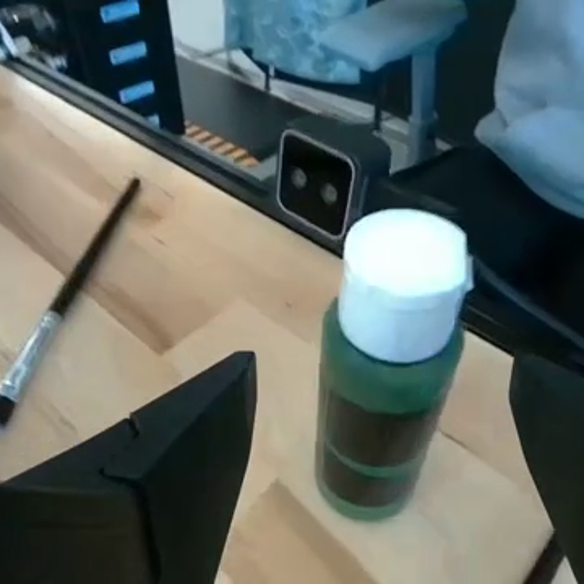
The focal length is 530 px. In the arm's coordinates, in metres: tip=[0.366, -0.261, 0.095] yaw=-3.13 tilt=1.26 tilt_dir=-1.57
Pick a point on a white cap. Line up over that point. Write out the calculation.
White cap: pixel (404, 289)
Where the gripper would land: (389, 388)
Gap right in the picture ≈ 0.002 m
Gap up in the picture ≈ 0.005 m
Picture right, in the arm's axes = (cos(yaw), sin(yaw)) = (cos(-3.13), sin(-3.13)) = (-1.000, -0.012)
Picture up, in the arm's axes = (-sin(yaw), cos(yaw)) = (0.012, -1.000)
Move = gap right × picture right + gap up × picture up = 0.002 × (-1.000, -0.012) + 0.005 × (0.012, -1.000) = (-0.002, -0.005) m
Target = tip + move = (0.366, -0.261) + (-0.002, -0.005) = (0.364, -0.266) m
Distance to move = √((-0.002)² + (-0.005)²) = 0.005 m
Already lined up (within 0.02 m)? 0.005 < 0.02, so yes
